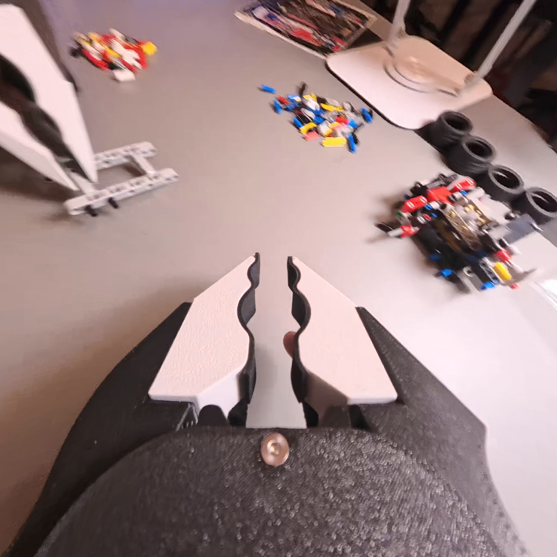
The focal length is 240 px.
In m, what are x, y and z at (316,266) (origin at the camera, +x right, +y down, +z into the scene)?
(0.032, -0.010, 0.205)

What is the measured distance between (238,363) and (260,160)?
0.748ft

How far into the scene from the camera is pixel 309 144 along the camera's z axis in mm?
267

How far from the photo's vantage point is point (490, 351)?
195 millimetres

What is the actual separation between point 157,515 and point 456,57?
8.104 ft

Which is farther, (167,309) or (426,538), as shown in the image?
(167,309)

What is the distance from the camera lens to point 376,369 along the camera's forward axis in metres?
0.070

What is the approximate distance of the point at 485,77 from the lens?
4.340 ft

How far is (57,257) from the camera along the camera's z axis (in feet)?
0.578

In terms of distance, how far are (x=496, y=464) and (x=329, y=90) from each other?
407 millimetres

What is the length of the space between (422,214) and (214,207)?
0.182 metres

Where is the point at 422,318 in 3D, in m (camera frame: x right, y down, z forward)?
(0.117, 0.033, 0.199)

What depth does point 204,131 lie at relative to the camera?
25.3cm

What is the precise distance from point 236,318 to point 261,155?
21.6cm

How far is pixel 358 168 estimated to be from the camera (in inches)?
10.34

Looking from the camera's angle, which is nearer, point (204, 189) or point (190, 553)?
point (190, 553)

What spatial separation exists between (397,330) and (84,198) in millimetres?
259

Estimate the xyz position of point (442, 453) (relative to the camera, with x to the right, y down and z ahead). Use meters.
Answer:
(0.036, 0.038, 0.053)

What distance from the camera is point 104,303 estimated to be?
0.168 m

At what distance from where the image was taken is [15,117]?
0.151m

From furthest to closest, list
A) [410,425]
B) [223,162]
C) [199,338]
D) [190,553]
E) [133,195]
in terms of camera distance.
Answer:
1. [223,162]
2. [133,195]
3. [199,338]
4. [410,425]
5. [190,553]

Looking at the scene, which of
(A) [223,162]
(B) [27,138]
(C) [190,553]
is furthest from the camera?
(A) [223,162]

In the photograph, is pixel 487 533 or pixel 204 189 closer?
pixel 487 533
